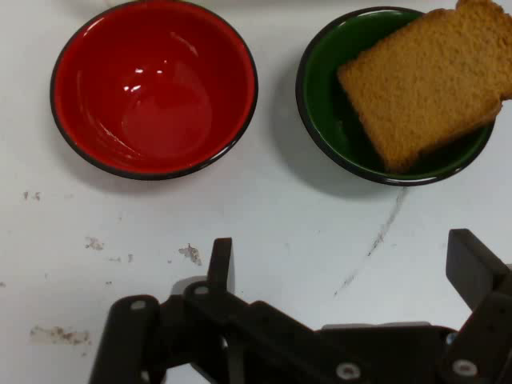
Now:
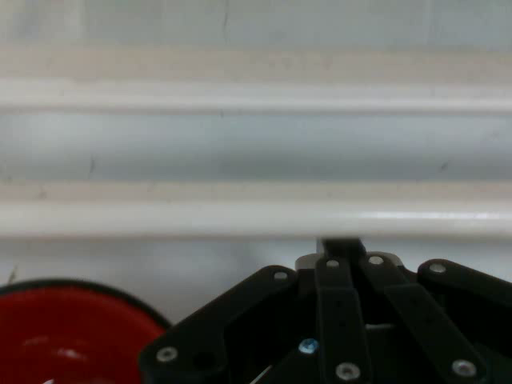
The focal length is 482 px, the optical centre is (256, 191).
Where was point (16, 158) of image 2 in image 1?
out of view
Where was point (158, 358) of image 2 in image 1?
on the gripper
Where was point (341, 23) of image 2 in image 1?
out of view
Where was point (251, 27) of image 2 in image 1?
out of view
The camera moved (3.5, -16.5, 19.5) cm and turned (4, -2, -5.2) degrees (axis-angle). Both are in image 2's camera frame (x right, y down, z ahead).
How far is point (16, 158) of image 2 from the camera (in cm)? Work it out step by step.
Match in image 1: out of view, so can't triangulate
Estimated depth ≈ 28.0 cm
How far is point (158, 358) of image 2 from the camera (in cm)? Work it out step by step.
Match in image 1: it moves with the camera, so can't triangulate
Estimated depth ≈ 10.4 cm
